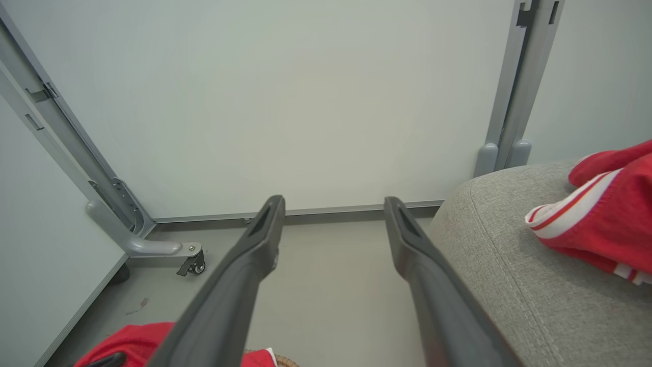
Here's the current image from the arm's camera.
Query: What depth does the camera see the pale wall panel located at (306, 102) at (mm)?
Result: 520 mm.
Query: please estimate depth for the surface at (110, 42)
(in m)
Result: 0.466 m.
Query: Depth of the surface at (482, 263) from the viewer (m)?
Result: 0.239 m.
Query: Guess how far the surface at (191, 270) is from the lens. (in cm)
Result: 63.7 cm.
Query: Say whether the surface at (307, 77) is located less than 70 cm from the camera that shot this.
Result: Yes.
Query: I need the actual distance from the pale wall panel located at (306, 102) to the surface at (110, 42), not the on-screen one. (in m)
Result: 0.403 m.
